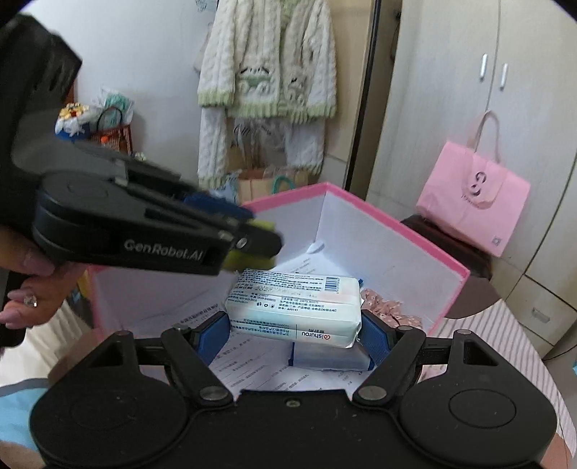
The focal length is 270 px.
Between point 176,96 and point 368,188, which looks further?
point 176,96

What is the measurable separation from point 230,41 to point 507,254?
1.177 m

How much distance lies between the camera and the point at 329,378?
23.5cm

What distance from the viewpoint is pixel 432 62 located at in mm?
624

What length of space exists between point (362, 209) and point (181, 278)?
21.0 centimetres

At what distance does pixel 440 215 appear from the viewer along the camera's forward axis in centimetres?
71.1

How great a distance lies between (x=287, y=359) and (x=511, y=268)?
2.998 ft

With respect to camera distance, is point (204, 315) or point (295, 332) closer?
point (295, 332)

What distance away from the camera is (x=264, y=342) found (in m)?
0.262

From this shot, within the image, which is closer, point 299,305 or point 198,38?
point 299,305

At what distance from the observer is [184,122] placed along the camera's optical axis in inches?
50.76

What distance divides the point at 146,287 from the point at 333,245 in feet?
0.769

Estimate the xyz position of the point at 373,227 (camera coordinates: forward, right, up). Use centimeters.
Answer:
(29.5, 9.3, 3.1)

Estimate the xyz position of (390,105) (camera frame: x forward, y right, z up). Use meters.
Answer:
(0.802, 0.351, 0.528)

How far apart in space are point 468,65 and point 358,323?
924 millimetres

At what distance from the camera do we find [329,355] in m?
0.240

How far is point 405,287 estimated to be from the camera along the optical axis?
11.31 inches

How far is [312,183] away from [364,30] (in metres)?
0.776

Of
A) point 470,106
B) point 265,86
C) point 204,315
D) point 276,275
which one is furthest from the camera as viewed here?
point 265,86

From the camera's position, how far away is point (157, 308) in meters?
0.247

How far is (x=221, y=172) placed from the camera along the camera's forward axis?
1.006 m

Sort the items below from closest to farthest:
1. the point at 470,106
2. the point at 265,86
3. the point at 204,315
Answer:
the point at 204,315, the point at 470,106, the point at 265,86

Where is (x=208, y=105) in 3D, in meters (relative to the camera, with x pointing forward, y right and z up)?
(0.777, -0.277, 0.504)
